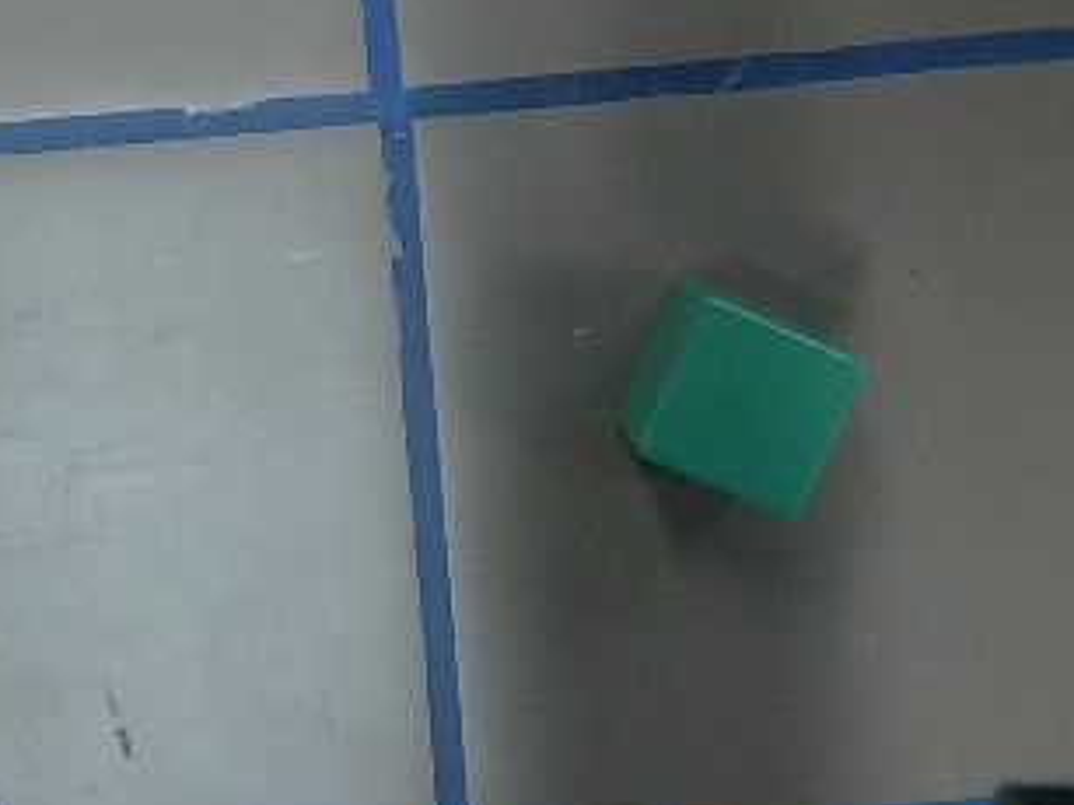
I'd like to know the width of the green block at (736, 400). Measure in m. About 0.057 meters.
